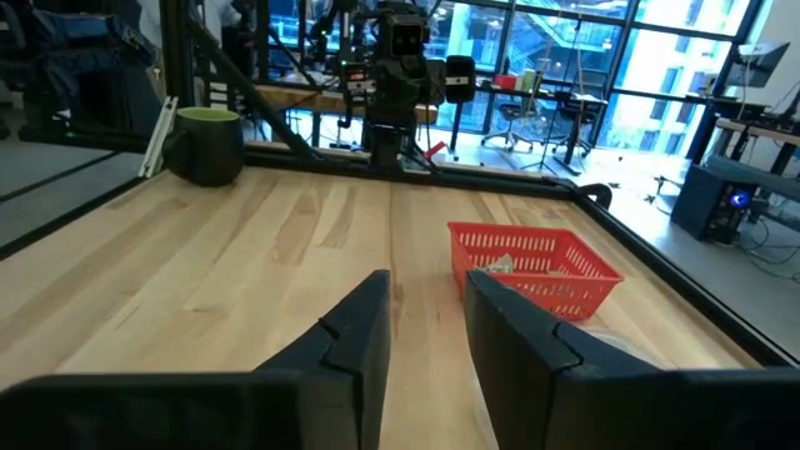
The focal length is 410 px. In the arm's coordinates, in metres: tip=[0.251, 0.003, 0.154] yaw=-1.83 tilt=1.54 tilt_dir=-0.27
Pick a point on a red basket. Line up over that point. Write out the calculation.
Red basket: at (565, 279)
Going straight down, the gripper lands: below the image
Error right in the image ~ 0.154 m
Error up in the image ~ 0.230 m
Image right, in the arm's axes = (cos(yaw), sin(yaw)) = (cos(-1.83), sin(-1.83)) = (-0.256, -0.967)
Image up, in the arm's axes = (-sin(yaw), cos(yaw)) = (0.967, -0.256)
Move = error right * image right + error up * image up = 0.154 * (-0.256, -0.967) + 0.230 * (0.967, -0.256) = (0.183, -0.208) m
New position = tip + move = (0.251, 0.003) + (0.183, -0.208) = (0.434, -0.205) m
Length of the move = sqrt(0.183**2 + (-0.208)**2) = 0.277 m
Lined up before moving (within 0.02 m)? 0.277 >= 0.02, so no
